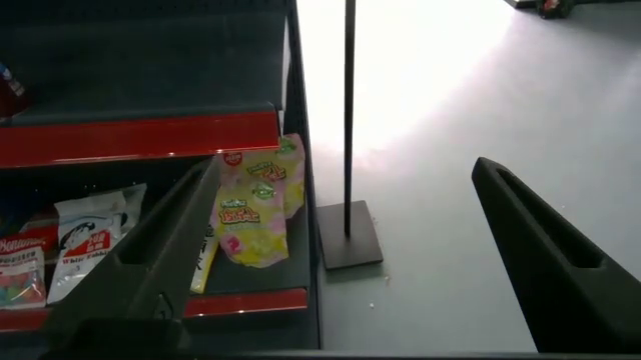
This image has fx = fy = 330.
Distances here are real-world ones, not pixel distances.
**Judging from the image, how far is point (312,71) from point (105,220)? A rough figure will do.**
They're about 5 feet apart.

**is point (377,294) further away than 6.9 feet from cam**
Nope.

**whats closer to the camera point (388,81) or point (105,220)**
Point (105,220), it seems.

**does point (283,237) sit further than 0.84 feet away from the lens**
Yep.

